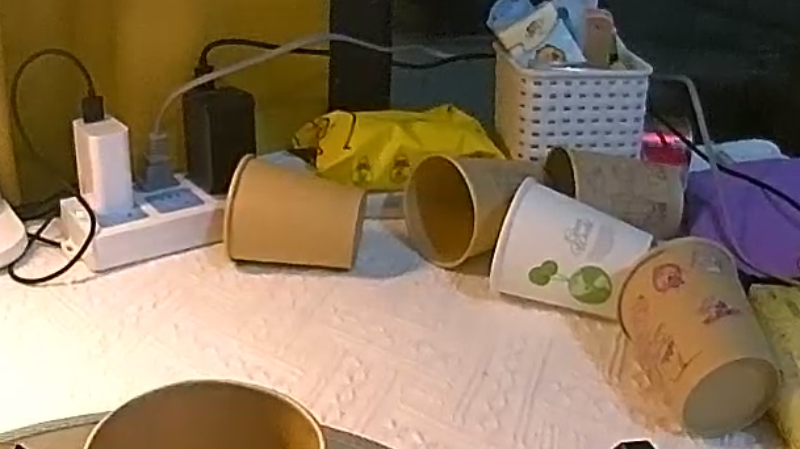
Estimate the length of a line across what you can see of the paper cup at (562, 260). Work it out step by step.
True span: about 5.9 cm
Edge pixels: (542, 302), (588, 208)
Apparent span = sqrt((588 - 542)^2 + (302 - 208)^2) = 105 px
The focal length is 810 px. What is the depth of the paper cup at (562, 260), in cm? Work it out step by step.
Depth = focal length * true span / apparent span = 810 * 5.9 / 105 = 45.5 cm
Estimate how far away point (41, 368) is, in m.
0.412
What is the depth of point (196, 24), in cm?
53.4
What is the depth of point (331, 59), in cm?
59.3
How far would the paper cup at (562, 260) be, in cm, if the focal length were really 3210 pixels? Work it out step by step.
Depth = focal length * true span / apparent span = 3210 * 5.9 / 105 = 180.4 cm
